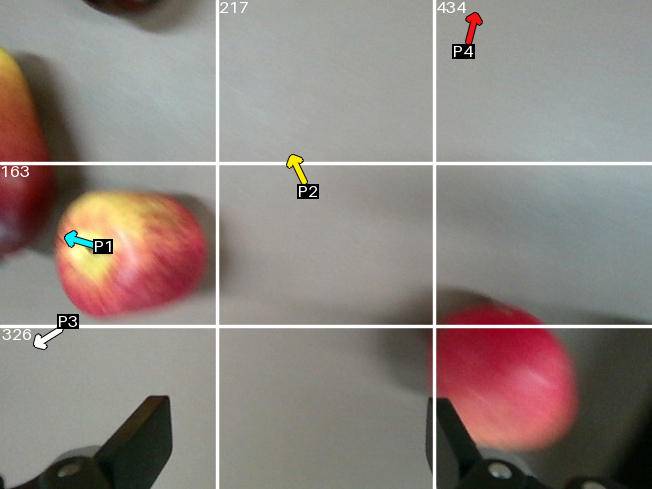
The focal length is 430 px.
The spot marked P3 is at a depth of 30 centimetres.
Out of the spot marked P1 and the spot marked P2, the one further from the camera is the spot marked P2.
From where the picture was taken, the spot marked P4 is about 24 centimetres away.
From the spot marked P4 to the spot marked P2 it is 13 centimetres.
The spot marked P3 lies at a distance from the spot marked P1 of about 13 centimetres.
